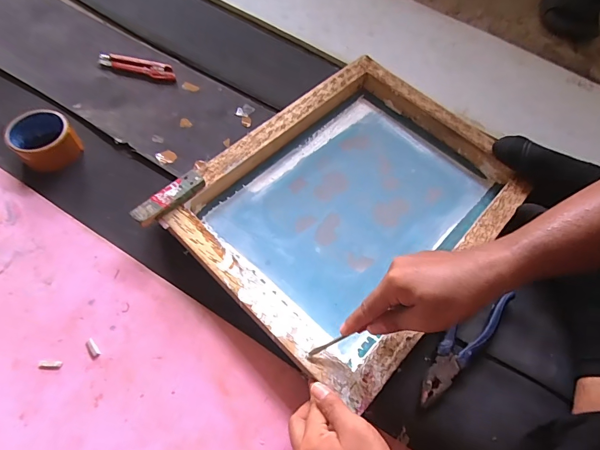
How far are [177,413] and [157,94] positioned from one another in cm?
50.8

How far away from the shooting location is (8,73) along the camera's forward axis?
0.649 m

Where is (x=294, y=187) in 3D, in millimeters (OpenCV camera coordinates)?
(-9, -57, 574)

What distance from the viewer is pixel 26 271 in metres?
0.489

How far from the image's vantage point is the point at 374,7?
788 millimetres

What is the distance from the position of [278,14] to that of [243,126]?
0.321 meters

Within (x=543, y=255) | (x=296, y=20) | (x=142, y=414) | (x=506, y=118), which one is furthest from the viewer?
(x=296, y=20)

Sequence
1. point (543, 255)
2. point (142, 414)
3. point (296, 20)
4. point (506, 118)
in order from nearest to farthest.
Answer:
point (543, 255) < point (142, 414) < point (506, 118) < point (296, 20)

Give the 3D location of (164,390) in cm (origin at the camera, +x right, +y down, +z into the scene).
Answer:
(-16.0, 19.5, 43.8)

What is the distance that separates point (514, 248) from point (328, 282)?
237 mm

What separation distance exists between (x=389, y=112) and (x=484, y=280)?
0.411 m

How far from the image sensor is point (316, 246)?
530mm

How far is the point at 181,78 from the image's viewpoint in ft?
2.181

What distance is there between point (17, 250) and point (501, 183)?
720 millimetres

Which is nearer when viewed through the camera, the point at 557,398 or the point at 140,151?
the point at 557,398

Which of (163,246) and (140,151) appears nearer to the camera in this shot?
(163,246)

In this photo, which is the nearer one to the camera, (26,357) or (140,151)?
(26,357)

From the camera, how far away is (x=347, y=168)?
60.4 centimetres

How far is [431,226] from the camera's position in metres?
0.562

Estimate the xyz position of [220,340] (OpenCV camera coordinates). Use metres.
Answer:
(-0.100, 0.145, 0.466)

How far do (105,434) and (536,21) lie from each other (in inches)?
43.32

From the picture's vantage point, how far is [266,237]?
530 mm

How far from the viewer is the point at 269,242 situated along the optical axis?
20.75 inches
